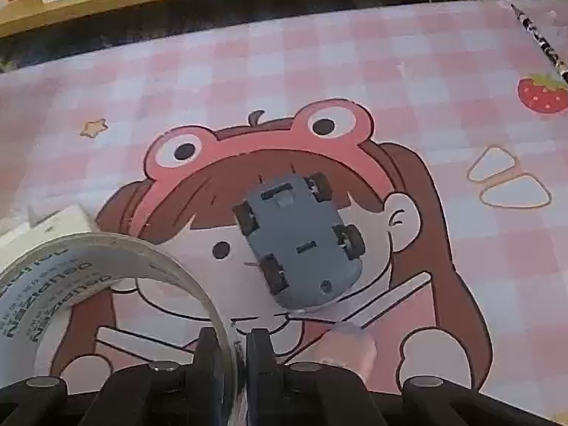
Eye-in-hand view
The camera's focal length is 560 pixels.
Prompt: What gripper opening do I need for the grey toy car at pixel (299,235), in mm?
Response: 41 mm

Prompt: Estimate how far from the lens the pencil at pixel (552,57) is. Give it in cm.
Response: 32 cm

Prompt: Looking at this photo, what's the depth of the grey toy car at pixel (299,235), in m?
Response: 0.23 m

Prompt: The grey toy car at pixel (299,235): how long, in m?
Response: 0.06 m

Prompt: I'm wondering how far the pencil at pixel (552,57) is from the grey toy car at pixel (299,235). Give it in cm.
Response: 24 cm

